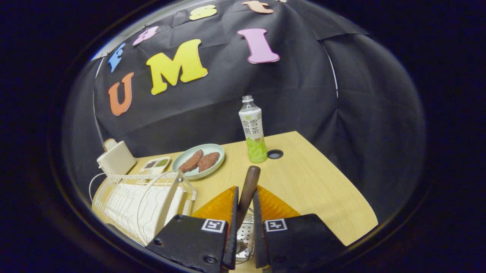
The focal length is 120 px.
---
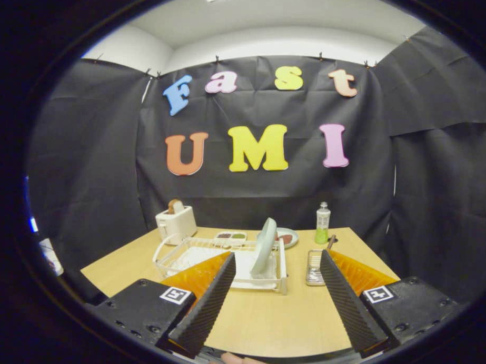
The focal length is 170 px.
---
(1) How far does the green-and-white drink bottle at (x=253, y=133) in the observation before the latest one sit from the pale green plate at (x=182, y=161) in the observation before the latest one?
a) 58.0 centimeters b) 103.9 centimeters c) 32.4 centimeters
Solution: c)
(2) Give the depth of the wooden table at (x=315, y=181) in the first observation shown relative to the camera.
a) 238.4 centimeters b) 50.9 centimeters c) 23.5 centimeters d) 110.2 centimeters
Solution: c)
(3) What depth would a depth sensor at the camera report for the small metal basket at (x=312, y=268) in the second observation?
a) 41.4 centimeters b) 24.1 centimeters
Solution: a)
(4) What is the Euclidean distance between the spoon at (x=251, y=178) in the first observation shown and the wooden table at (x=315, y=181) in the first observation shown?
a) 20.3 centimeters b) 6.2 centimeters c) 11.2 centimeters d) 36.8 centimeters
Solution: a)
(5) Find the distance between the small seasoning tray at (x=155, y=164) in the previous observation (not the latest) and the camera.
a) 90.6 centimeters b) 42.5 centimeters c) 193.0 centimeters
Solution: b)
